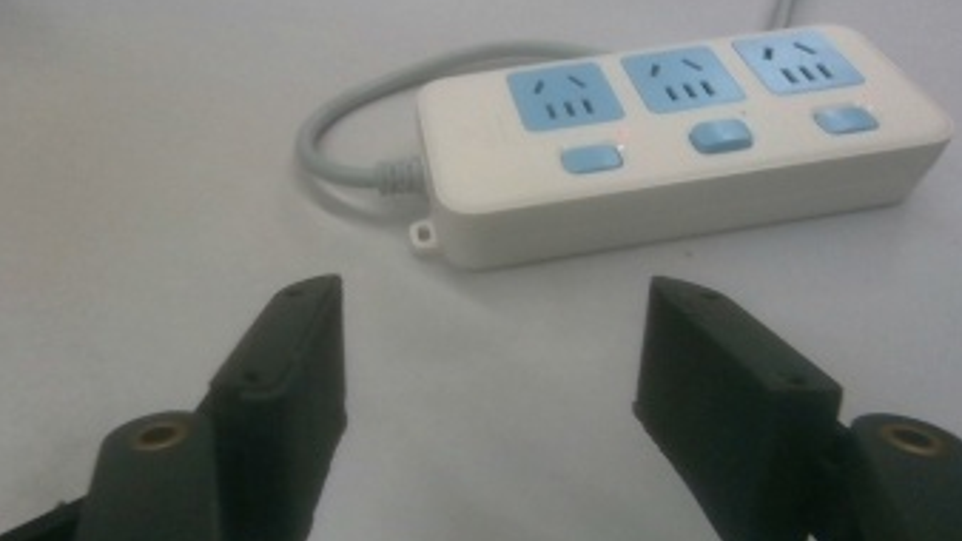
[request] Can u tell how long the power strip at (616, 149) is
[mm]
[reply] approx. 167 millimetres
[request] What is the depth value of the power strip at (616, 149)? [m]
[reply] approx. 0.195 metres
